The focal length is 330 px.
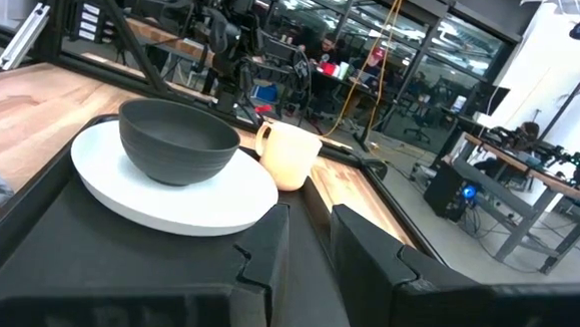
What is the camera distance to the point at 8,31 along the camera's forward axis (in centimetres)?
62.8

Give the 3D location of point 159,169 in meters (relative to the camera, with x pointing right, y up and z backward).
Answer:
(-0.146, -0.006, -0.362)

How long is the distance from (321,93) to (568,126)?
252.4 centimetres

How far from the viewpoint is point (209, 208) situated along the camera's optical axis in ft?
1.279

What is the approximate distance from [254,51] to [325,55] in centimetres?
321.9

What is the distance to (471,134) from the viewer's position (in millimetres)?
3399

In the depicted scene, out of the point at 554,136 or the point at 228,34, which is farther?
the point at 554,136

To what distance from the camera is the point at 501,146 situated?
3064 millimetres

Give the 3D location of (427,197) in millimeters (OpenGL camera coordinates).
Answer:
(1388, -339, -3300)

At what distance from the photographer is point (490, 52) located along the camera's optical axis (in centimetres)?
439.3

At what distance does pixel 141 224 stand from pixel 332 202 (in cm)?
33.0

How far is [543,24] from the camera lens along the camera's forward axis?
3.929 metres

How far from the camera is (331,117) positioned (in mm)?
3996

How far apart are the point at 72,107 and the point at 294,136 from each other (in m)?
0.352

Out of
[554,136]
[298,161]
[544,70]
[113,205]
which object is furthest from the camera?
[544,70]

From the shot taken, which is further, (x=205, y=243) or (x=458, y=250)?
(x=458, y=250)

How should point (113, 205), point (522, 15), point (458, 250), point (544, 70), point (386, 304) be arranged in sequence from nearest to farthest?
point (386, 304)
point (113, 205)
point (458, 250)
point (544, 70)
point (522, 15)

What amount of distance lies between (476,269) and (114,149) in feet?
8.543

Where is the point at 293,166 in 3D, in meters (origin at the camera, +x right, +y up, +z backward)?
(0.005, -0.004, -0.510)

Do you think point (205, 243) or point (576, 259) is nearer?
point (205, 243)

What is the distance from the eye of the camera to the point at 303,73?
0.883 metres

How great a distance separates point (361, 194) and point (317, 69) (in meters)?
3.079

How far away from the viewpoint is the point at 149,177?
0.391 m
